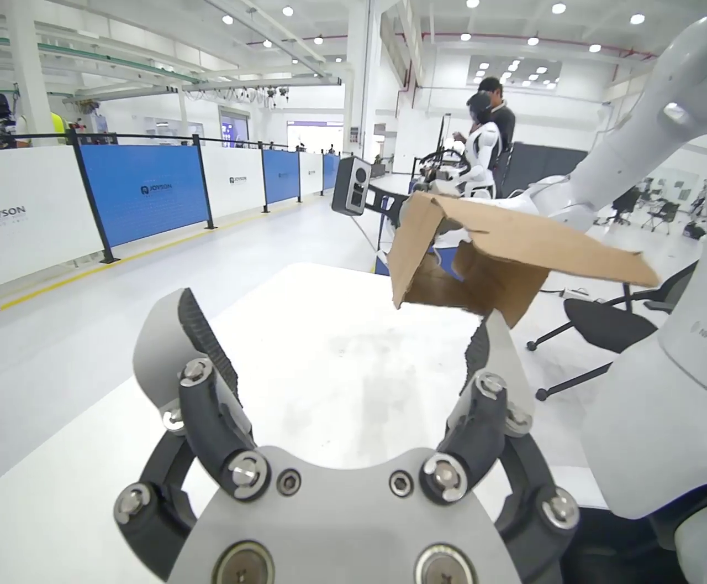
<question>Tell me the distance between the camera and pixel x=61, y=264. A rough figure will do.</question>
<answer>2.2 m</answer>
<question>Judge whether the white table seen at x=331, y=342 lies more than 0.2 m away from the camera.</question>
<answer>yes</answer>
<question>Say the depth of pixel x=319, y=403. A rough figure will do.</question>
<answer>0.4 m</answer>
<question>If I'm looking through this camera, how far away is pixel x=136, y=89? A rough figure will do.</question>
<answer>4.4 m</answer>
<question>Pixel x=112, y=113 vs pixel x=447, y=36: is the first one nearer the camera?</question>
<answer>yes</answer>
<question>How far does the camera sit from pixel x=387, y=56? A rough figure will do.</question>
<answer>5.8 m</answer>
<question>What's the as-the-crow-flies distance from pixel x=112, y=113 to the white table seen at x=331, y=342? A rough figure will do.</question>
<answer>6.2 m</answer>
